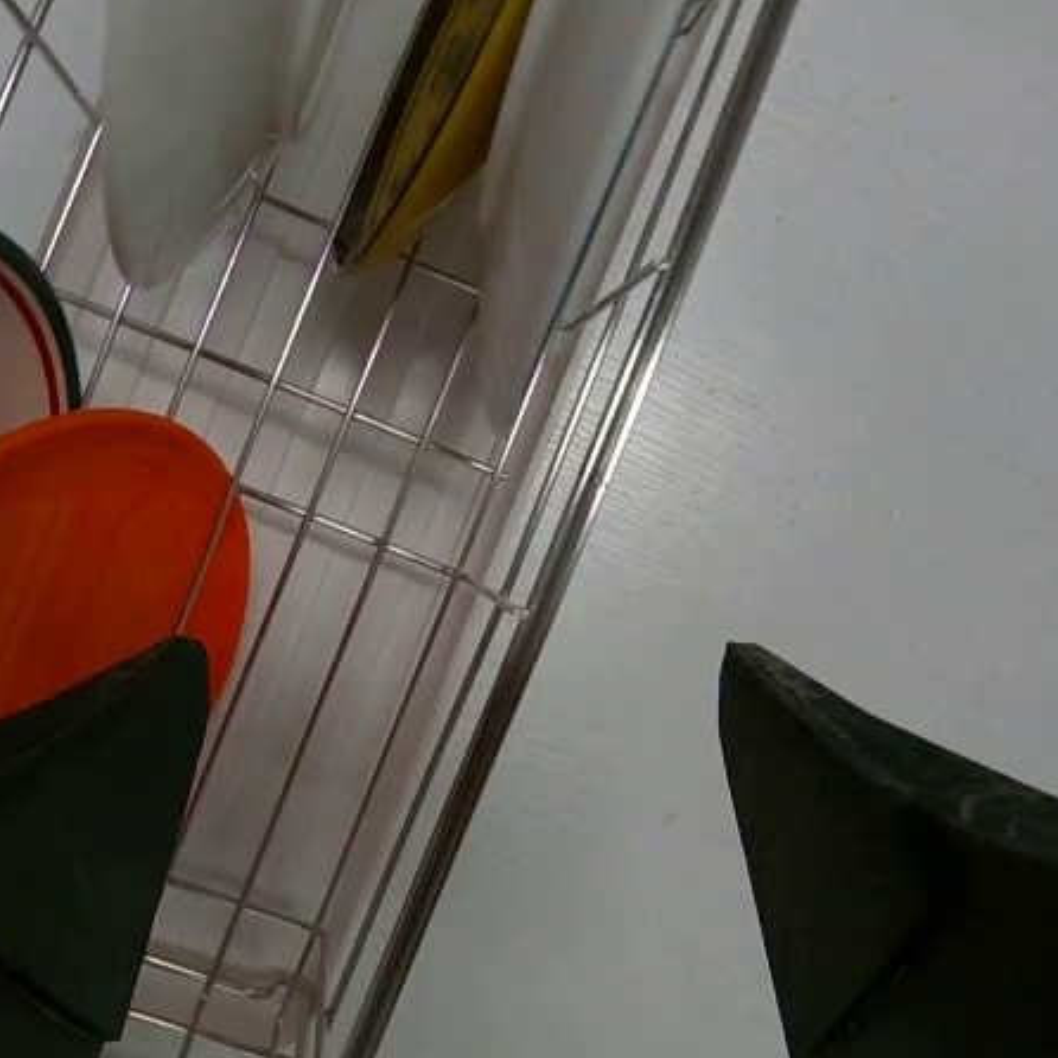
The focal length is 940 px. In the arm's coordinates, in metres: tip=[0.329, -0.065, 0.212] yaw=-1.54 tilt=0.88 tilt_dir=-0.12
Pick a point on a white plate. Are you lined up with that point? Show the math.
White plate: pixel (608, 51)
Spot straight below the gripper: (390, 595)
Gap right in the image ≈ 0.021 m
Gap up in the image ≈ 0.092 m
Image right, in the arm's axes = (cos(yaw), sin(yaw)) = (cos(-1.54), sin(-1.54)) = (0.031, -1.000)
Image up, in the arm's axes = (-sin(yaw), cos(yaw)) = (1.000, 0.031)
Move = gap right · image right + gap up · image up = 0.021 · (0.031, -1.000) + 0.092 · (1.000, 0.031) = (0.093, -0.018) m
Target = tip + move = (0.329, -0.065) + (0.093, -0.018) = (0.422, -0.083) m
Distance to move = √(0.093² + (-0.018)²) = 0.095 m
Lined up (within 0.02 m)? 0.095 ≥ 0.02, so no
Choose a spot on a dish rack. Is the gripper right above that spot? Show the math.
Dish rack: pixel (418, 534)
Spot straight below the gripper: (390, 595)
Gap right in the image ≈ 0.011 m
Gap up in the image ≈ 0.022 m
Image right, in the arm's axes = (cos(yaw), sin(yaw)) = (cos(-1.54), sin(-1.54)) = (0.031, -1.000)
Image up, in the arm's axes = (-sin(yaw), cos(yaw)) = (1.000, 0.031)
Move = gap right · image right + gap up · image up = 0.011 · (0.031, -1.000) + 0.022 · (1.000, 0.031) = (0.022, -0.010) m
Target = tip + move = (0.329, -0.065) + (0.022, -0.010) = (0.351, -0.075) m
Distance to move = √(0.022² + (-0.010)²) = 0.024 m
Lined up (within 0.02 m)? 0.024 ≥ 0.02, so no
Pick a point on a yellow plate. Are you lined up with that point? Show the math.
Yellow plate: pixel (466, 84)
Spot straight below the gripper: (390, 595)
Gap right in the image ≈ 0.006 m
Gap up in the image ≈ 0.111 m
Image right, in the arm's axes = (cos(yaw), sin(yaw)) = (cos(-1.54), sin(-1.54)) = (0.031, -1.000)
Image up, in the arm's axes = (-sin(yaw), cos(yaw)) = (1.000, 0.031)
Move = gap right · image right + gap up · image up = 0.006 · (0.031, -1.000) + 0.111 · (1.000, 0.031) = (0.111, -0.003) m
Target = tip + move = (0.329, -0.065) + (0.111, -0.003) = (0.440, -0.068) m
Distance to move = √(0.111² + (-0.003)²) = 0.111 m
Lined up (within 0.02 m)? 0.111 ≥ 0.02, so no
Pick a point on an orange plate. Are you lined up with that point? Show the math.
Orange plate: pixel (43, 561)
Spot straight below the gripper: (390, 595)
Gap right in the image ≈ -0.093 m
Gap up in the image ≈ 0.014 m
Image right, in the arm's axes = (cos(yaw), sin(yaw)) = (cos(-1.54), sin(-1.54)) = (0.031, -1.000)
Image up, in the arm's axes = (-sin(yaw), cos(yaw)) = (1.000, 0.031)
Move = gap right · image right + gap up · image up = -0.093 · (0.031, -1.000) + 0.014 · (1.000, 0.031) = (0.011, 0.093) m
Target = tip + move = (0.329, -0.065) + (0.011, 0.093) = (0.340, 0.028) m
Distance to move = √(0.011² + 0.093²) = 0.094 m
Lined up (within 0.02 m)? 0.094 ≥ 0.02, so no
